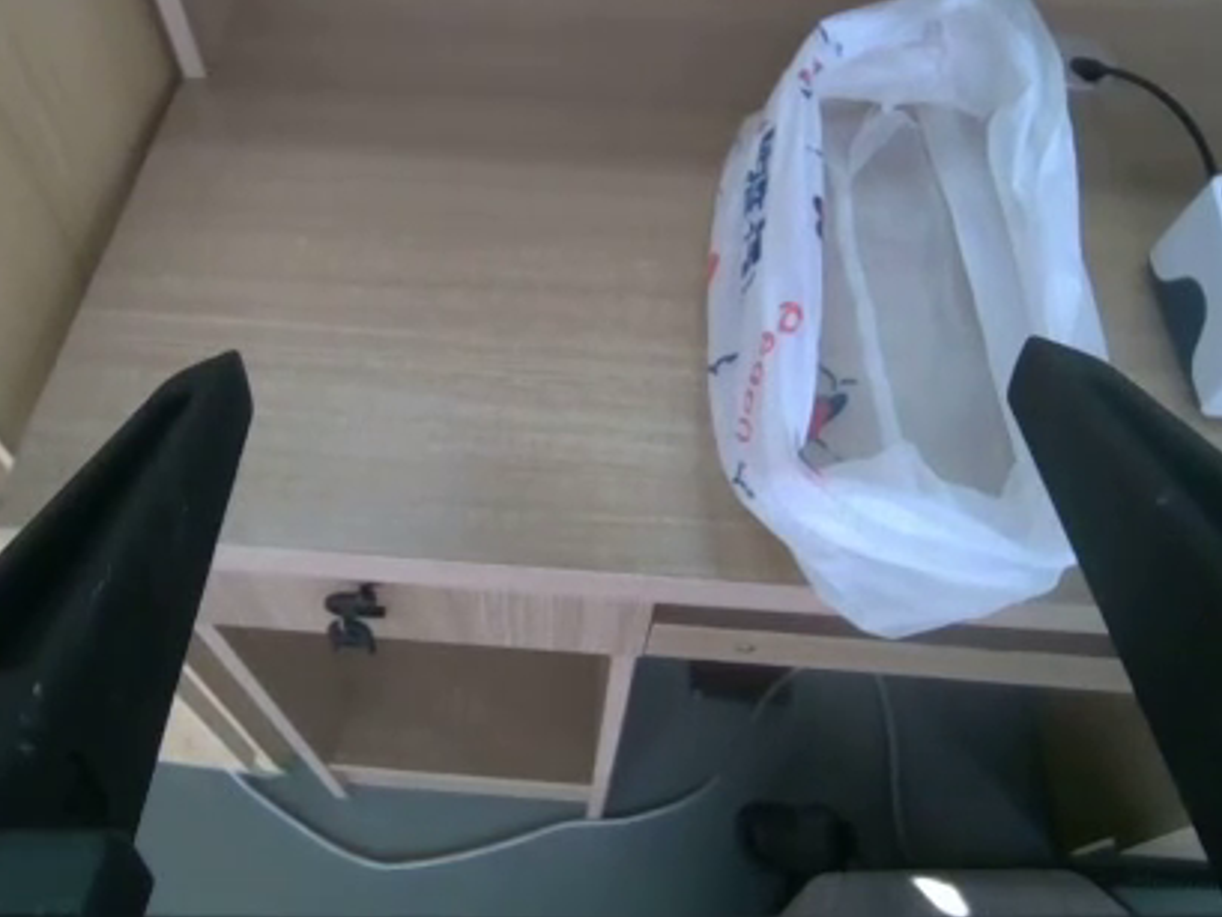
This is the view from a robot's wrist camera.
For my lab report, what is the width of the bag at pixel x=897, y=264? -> 167 mm
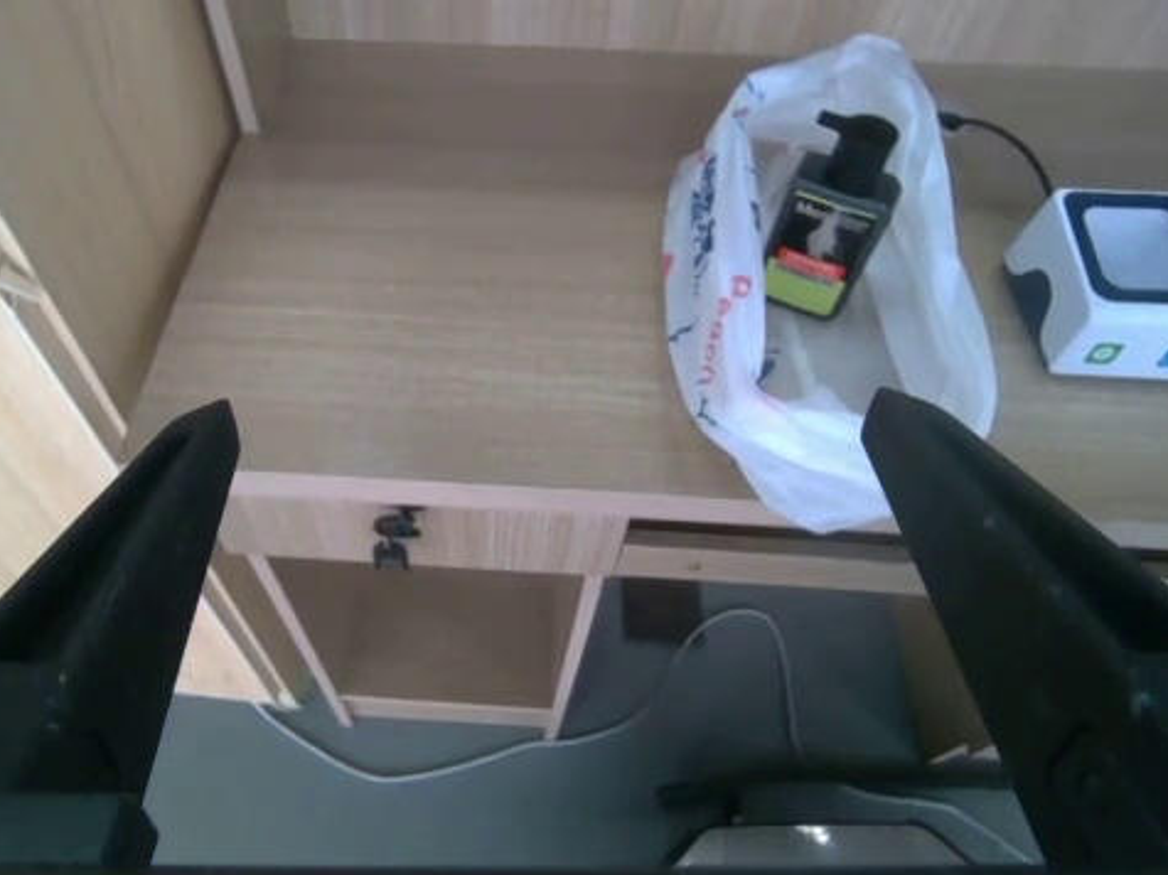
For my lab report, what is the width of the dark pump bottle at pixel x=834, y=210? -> 60 mm
